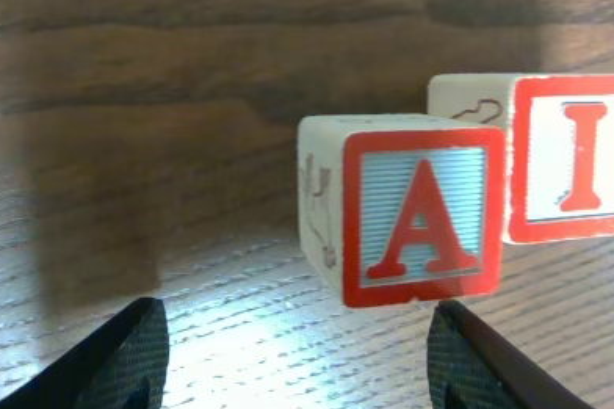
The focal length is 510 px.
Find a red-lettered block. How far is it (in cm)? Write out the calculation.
Pixel: (574, 118)
Edge pixels: (541, 76), (541, 242)
Span in the image = 242 - 76 = 166 px
Real span ~ 2.9 cm
Depth = focal length * real span / span in the image = 510 * 2.9 / 166 = 8.9 cm
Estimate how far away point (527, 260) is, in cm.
12.8
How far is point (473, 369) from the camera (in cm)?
7.2
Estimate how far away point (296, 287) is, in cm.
11.4
